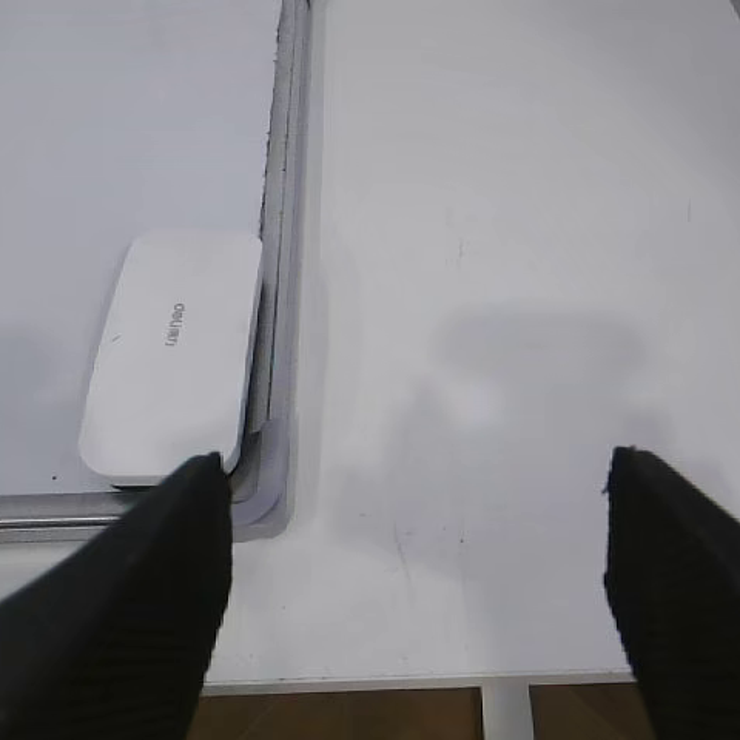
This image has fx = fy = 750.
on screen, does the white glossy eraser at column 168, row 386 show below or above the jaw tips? above
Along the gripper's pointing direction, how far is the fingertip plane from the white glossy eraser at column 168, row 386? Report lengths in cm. approximately 17.8 cm
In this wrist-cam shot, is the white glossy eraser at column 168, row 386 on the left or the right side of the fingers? left
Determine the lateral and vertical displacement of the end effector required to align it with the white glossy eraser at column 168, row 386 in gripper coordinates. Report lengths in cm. left 9.8 cm and down 7.2 cm
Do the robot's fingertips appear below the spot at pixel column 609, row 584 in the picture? no
